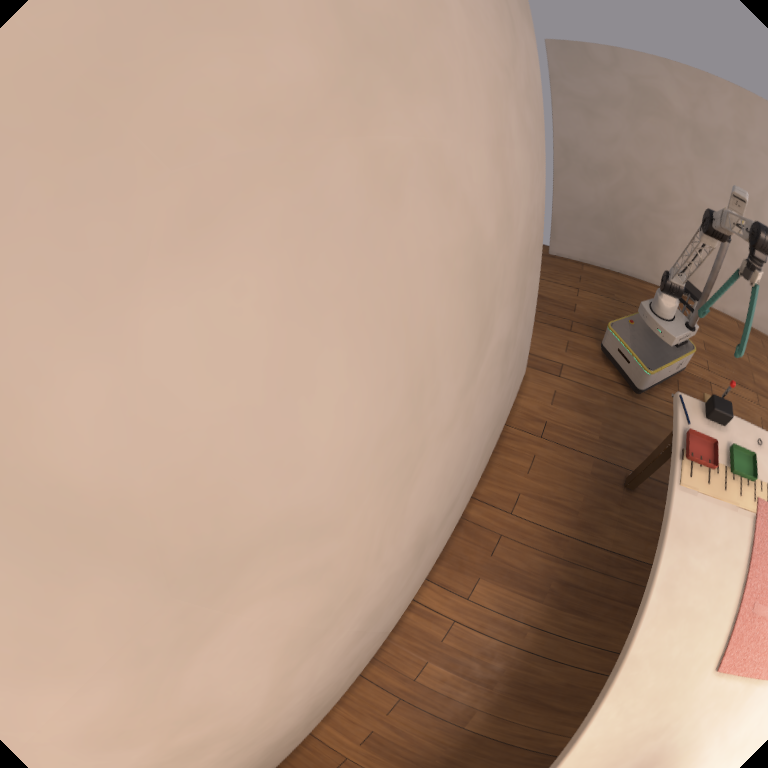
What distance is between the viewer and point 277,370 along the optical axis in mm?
241

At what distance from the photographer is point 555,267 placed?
108.89 inches

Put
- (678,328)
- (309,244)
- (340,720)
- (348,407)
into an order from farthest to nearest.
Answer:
(678,328) > (340,720) > (348,407) > (309,244)

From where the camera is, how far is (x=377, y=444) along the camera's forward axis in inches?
17.04

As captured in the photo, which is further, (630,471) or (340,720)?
(630,471)

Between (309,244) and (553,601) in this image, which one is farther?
(553,601)

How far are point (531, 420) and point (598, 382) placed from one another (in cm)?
63.0

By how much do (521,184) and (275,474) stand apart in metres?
0.925

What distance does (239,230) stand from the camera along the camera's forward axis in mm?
171

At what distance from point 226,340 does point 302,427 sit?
12.2 cm

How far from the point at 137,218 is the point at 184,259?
0.040 metres

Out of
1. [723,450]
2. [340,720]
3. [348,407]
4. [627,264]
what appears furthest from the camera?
[627,264]

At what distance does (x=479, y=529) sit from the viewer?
151.5 centimetres

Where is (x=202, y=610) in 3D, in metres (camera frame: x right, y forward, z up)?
(-0.183, 0.223, -0.228)

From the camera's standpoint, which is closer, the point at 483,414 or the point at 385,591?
the point at 385,591

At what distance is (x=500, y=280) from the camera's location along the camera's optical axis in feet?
2.449

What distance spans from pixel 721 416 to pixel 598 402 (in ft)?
3.344

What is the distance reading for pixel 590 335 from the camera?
214.1 centimetres

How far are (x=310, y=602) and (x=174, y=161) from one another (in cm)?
56.0

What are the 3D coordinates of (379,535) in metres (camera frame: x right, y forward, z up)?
(-0.009, 0.568, -0.296)

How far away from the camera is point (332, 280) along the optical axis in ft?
0.855

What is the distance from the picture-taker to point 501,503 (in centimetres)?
157.4

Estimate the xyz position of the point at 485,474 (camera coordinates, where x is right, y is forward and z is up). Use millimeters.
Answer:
(585, 1704, -522)
